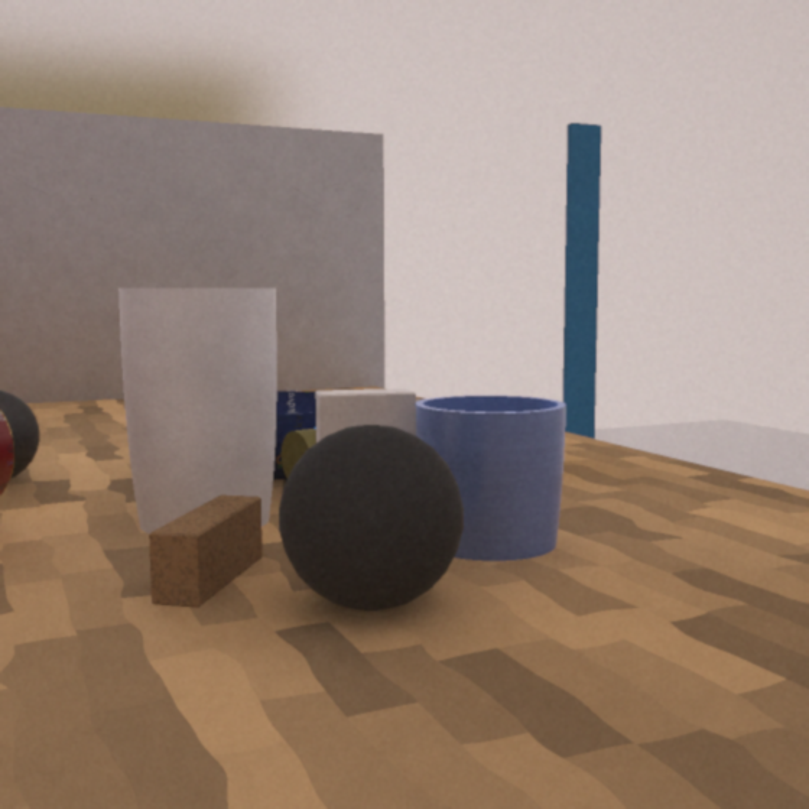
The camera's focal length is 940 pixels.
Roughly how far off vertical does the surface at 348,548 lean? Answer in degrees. 3
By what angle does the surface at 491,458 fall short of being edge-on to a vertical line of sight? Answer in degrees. 1
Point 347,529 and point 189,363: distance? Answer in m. 0.151
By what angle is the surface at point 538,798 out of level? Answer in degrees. 0
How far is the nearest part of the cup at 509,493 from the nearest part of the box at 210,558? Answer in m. 0.071
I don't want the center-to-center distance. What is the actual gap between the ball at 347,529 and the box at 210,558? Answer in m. 0.028
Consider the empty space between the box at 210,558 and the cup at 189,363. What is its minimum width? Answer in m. 0.030
